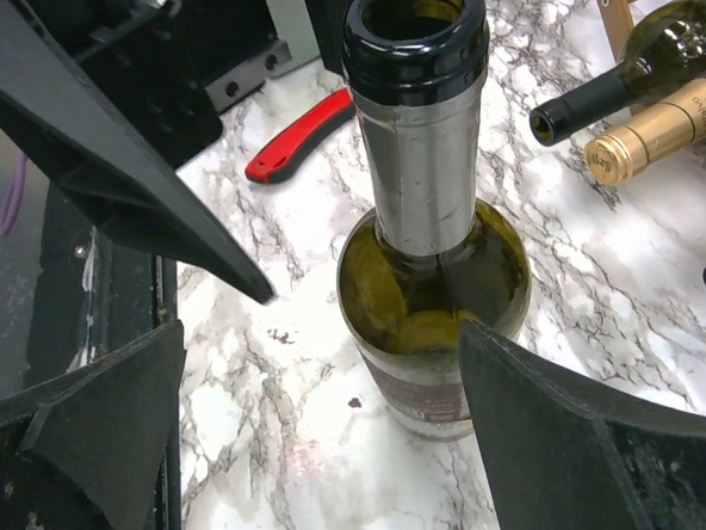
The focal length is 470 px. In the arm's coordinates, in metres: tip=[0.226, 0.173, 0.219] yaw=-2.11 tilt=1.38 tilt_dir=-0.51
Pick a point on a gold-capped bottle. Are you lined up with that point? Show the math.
Gold-capped bottle: at (682, 119)
Where the gripper would land if it went straight down: (384, 442)
Offset right in the picture ~ 0.172 m
Offset up in the picture ~ 0.122 m
Picture right, in the arm's axes = (cos(yaw), sin(yaw)) = (cos(-2.11), sin(-2.11)) = (-0.513, -0.858)
Picture up, in the arm's axes = (-sin(yaw), cos(yaw)) = (0.858, -0.513)
Move = offset right * picture right + offset up * picture up = 0.172 * (-0.513, -0.858) + 0.122 * (0.858, -0.513) = (0.016, -0.210) m
Target = tip + move = (0.226, 0.173) + (0.016, -0.210) = (0.242, -0.037) m
Length of the move = sqrt(0.016**2 + (-0.210)**2) = 0.211 m
Lined up (within 0.02 m)? 0.211 >= 0.02, so no
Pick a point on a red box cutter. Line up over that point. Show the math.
Red box cutter: at (279, 160)
Where the gripper would land if it went straight down: (384, 442)
Offset right in the picture ~ -0.082 m
Offset up in the picture ~ 0.254 m
Picture right, in the arm's axes = (cos(yaw), sin(yaw)) = (cos(-2.11), sin(-2.11)) = (-0.513, -0.858)
Picture up, in the arm's axes = (-sin(yaw), cos(yaw)) = (0.858, -0.513)
Move = offset right * picture right + offset up * picture up = -0.082 * (-0.513, -0.858) + 0.254 * (0.858, -0.513) = (0.260, -0.060) m
Target = tip + move = (0.226, 0.173) + (0.260, -0.060) = (0.486, 0.113) m
Length of the move = sqrt(0.260**2 + (-0.060)**2) = 0.267 m
Lined up already (within 0.02 m)? 0.267 >= 0.02, so no
